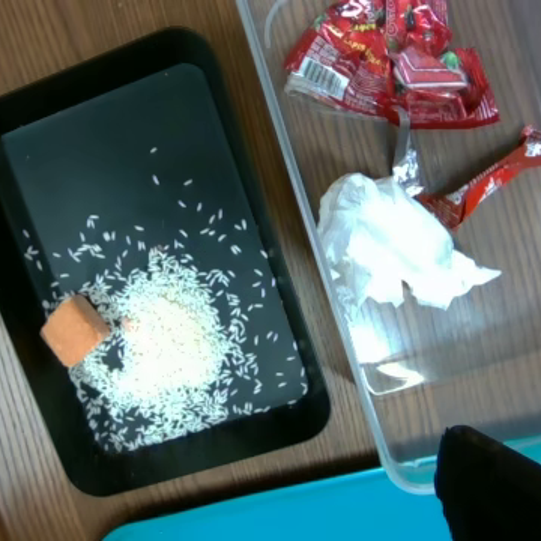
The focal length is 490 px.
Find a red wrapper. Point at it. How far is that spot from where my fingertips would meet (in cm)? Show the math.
Where the fingertips would meet: pixel (203, 444), depth ≈ 9.5 cm
Red wrapper: pixel (367, 30), depth ≈ 29.3 cm
Ahead = object depth - fingertip depth = 29.3 - 9.5 = 19.8 cm
Right of the fingertips ≈ 9.7 cm
Down from the fingertips ≈ -17.9 cm
Straight-line distance = √(ahead² + right² + down²) = √(19.8² + 9.7² + (-17.9)²) = 28.4 cm
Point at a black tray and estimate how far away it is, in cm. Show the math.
Location: (20, 208)
Edge pixels: (62, 72), (219, 464)
Apparent span = √((219 - 62)² + (464 - 72)²) = 422 px
Real span ≈ 27.6 cm
Distance from the camera = focal length · real span / apparent span = 490 · 27.6 / 422 = 32.0 cm
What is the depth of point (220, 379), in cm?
35.1
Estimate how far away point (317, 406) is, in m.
0.338
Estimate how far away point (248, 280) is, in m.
0.339
